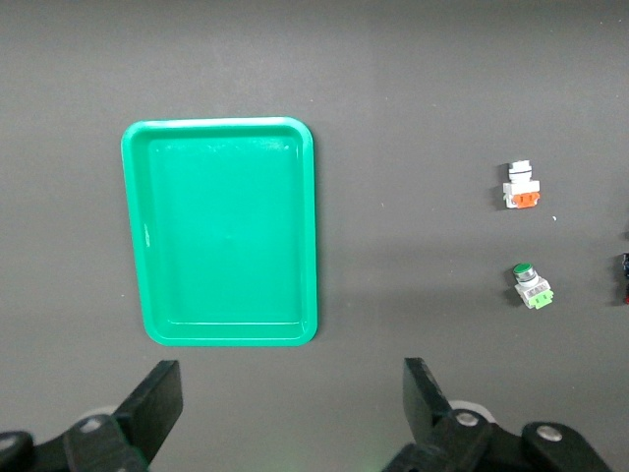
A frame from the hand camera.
please estimate depth for the empty green tray at (x=219, y=231) -> 56.7 cm
How much distance separates the camera from the green-capped button at (x=532, y=285)? -> 54.1 cm
Can you tell if the orange-capped white button at (x=520, y=186) is more than 80 cm away from the camera? -> Nope
What's the distance from my viewpoint to the spot at pixel (x=124, y=47)? -> 51.7 cm
So how far away from us is the spot at pixel (x=135, y=52) in this picture? -> 51.8 cm
Estimate the distance between the camera and the spot at pixel (x=169, y=192). -> 55.8 cm
